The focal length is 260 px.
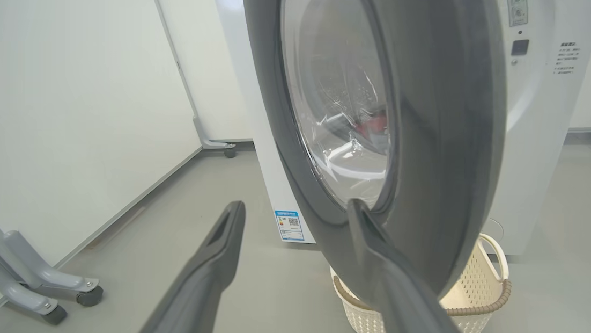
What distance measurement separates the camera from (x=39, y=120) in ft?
2.287

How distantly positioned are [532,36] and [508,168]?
219 millimetres

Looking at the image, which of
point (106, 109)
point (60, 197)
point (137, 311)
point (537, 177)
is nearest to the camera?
point (537, 177)

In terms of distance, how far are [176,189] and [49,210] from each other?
47.5cm

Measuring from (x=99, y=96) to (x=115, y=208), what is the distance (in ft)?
1.286

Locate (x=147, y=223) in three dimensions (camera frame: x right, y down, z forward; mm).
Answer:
(-559, 214, 963)

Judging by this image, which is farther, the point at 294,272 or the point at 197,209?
the point at 197,209

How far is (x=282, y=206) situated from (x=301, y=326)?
276 millimetres

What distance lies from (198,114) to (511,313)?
4.539ft

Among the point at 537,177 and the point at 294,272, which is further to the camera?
the point at 294,272

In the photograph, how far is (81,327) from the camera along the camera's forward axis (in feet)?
1.969

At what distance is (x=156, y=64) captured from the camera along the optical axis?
110.2 cm

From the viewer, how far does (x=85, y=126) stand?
2.689 ft

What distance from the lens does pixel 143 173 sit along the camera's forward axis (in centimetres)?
104.7

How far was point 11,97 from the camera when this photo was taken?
634 mm

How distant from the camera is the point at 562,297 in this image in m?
0.490

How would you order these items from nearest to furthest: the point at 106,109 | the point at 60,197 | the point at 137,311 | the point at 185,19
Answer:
the point at 137,311, the point at 60,197, the point at 106,109, the point at 185,19

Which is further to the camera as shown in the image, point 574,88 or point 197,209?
point 197,209

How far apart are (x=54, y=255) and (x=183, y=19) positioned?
99.8 cm

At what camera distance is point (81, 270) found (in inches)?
30.93

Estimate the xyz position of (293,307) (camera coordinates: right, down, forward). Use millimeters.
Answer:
(-5, 320, 575)

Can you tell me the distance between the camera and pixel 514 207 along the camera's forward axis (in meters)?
0.506

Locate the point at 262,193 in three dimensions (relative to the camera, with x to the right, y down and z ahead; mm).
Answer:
(-129, 108, 1020)
